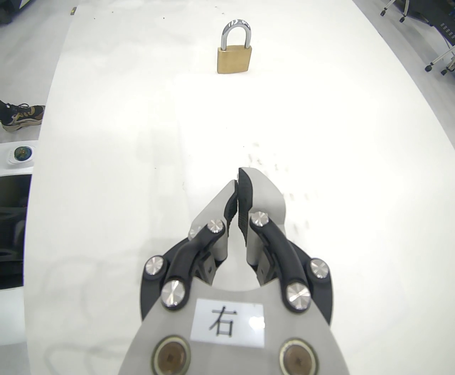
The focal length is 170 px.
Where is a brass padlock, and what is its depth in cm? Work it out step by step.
Location: (233, 58)
Opposite edges: (220, 46), (251, 47)
Size in the image = √((251 - 220)² + (47 - 46)²) = 31 px
Physical size ≈ 3.9 cm
Depth = focal length · physical size / size in the image = 170 · 3.9 / 31 = 21.4 cm
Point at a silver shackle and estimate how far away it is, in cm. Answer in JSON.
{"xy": [237, 22], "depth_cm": 18.8}
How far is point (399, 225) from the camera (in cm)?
19.0
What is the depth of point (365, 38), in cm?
31.6
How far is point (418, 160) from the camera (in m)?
0.227
